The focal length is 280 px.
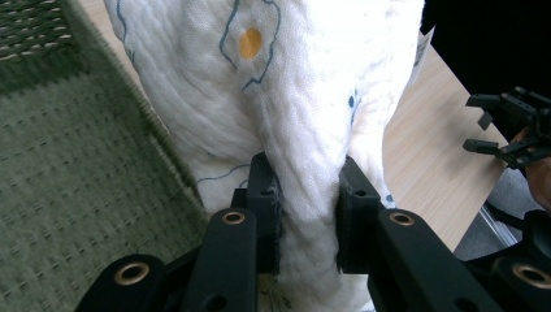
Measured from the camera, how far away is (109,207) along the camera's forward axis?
0.251 metres

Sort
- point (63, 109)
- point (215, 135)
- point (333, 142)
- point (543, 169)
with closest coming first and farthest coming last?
1. point (333, 142)
2. point (215, 135)
3. point (63, 109)
4. point (543, 169)

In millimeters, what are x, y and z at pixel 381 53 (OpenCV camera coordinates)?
(36, -35, 96)

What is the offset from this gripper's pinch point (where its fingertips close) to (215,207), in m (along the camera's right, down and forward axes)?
(-0.035, 0.014, 0.004)

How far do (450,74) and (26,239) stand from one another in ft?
2.185

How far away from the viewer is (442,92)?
51.5 centimetres

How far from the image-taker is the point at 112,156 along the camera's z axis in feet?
0.865

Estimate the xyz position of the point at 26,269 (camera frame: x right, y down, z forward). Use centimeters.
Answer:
(-19.3, 8.8, 21.8)

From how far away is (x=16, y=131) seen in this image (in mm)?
243

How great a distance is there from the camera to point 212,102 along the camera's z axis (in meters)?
0.097

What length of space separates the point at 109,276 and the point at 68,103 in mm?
276

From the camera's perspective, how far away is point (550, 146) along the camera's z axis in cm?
38.7

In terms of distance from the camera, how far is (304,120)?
80mm

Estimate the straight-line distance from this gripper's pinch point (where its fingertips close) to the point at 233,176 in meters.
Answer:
0.027

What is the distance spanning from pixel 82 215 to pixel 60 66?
5.76 inches

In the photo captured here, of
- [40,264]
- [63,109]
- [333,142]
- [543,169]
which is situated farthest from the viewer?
[543,169]

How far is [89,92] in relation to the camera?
273mm

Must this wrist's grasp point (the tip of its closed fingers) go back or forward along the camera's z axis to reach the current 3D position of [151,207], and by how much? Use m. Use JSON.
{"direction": "forward", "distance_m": 0.150}

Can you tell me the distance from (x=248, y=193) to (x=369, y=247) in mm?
37

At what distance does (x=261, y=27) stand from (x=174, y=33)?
0.034 metres

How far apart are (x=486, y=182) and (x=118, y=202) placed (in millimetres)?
551

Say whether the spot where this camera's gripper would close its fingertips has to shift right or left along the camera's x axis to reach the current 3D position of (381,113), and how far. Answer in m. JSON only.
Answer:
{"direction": "right", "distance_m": 0.031}

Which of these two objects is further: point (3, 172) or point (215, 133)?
point (3, 172)

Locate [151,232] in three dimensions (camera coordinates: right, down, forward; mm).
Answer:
(-114, 69, 257)

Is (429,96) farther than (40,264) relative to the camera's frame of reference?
Yes

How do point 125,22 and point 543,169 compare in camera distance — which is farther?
point 543,169

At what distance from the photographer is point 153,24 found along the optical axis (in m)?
0.096
